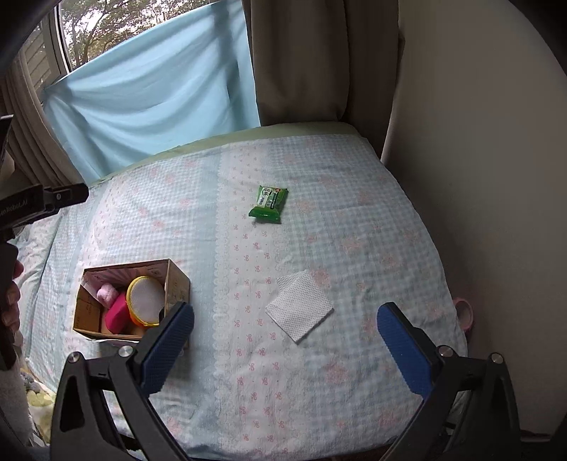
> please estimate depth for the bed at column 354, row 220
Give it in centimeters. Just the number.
51.6
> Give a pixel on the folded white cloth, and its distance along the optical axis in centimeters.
column 300, row 305, 41.8 centimeters
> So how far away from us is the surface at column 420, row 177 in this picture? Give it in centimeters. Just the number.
67.0
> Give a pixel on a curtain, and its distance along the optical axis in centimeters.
column 301, row 60, 58.2 centimeters
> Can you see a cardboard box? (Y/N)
Y
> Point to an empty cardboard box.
no empty cardboard box in view
